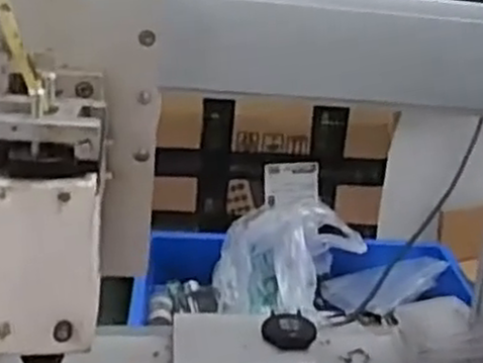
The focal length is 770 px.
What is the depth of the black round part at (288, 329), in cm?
68.4
